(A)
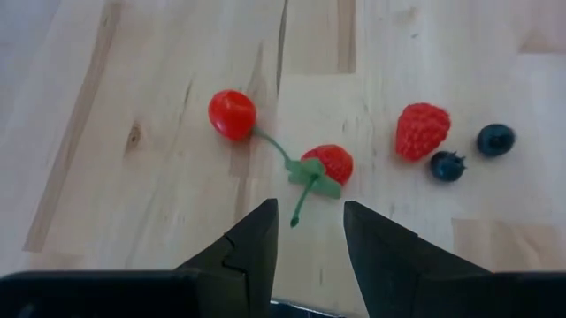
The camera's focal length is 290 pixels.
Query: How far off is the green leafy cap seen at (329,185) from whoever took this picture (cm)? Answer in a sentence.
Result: The depth at the green leafy cap seen at (329,185) is 13.2 cm.
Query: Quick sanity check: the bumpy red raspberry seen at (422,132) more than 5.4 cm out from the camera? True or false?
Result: true
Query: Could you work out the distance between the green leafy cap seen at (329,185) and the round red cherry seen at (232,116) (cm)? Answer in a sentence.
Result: Taking depth into account, the green leafy cap seen at (329,185) and the round red cherry seen at (232,116) are 5.9 cm apart.
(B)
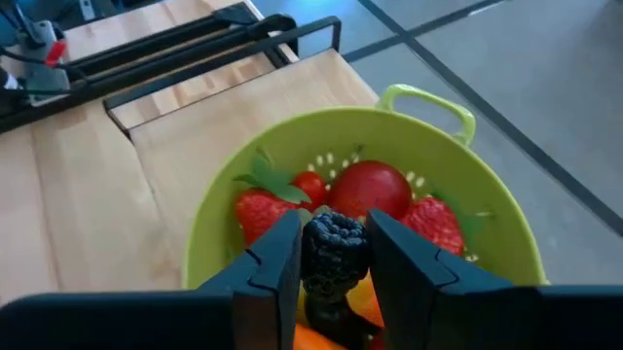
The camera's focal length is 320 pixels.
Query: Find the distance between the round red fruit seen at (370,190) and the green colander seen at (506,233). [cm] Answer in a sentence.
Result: distance from the round red fruit seen at (370,190) to the green colander seen at (506,233) is roughly 6.4 cm
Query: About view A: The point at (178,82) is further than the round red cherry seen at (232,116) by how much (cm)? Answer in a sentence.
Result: The depth of the point at (178,82) minus the depth of the round red cherry seen at (232,116) comes out to 3.2 cm.
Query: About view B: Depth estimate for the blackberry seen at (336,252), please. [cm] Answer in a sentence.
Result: The camera's distance to the blackberry seen at (336,252) comes out to 9.4 cm.
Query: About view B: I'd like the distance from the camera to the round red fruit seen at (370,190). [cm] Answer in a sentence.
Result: Relative to the camera, the round red fruit seen at (370,190) sits at a depth of 16.0 cm.
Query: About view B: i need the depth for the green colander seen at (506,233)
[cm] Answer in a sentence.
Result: The depth of the green colander seen at (506,233) is 14.3 cm.
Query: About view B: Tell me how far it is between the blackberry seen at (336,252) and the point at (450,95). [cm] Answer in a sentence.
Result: The vector from the blackberry seen at (336,252) to the point at (450,95) has a length of 173.5 cm.
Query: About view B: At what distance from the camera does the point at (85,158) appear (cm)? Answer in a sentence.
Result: The depth of the point at (85,158) is 41.2 cm.
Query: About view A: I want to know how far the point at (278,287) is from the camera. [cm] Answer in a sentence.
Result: The point at (278,287) lies at roughly 12.9 cm from the camera.
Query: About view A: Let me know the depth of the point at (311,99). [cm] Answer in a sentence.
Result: The picture puts the point at (311,99) at a depth of 16.1 cm.
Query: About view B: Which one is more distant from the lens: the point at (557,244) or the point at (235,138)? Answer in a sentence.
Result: Between the point at (557,244) and the point at (235,138), the object deeper in the scene is the point at (557,244).
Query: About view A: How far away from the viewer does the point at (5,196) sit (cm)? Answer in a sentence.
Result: The point at (5,196) is at a depth of 16.2 cm.
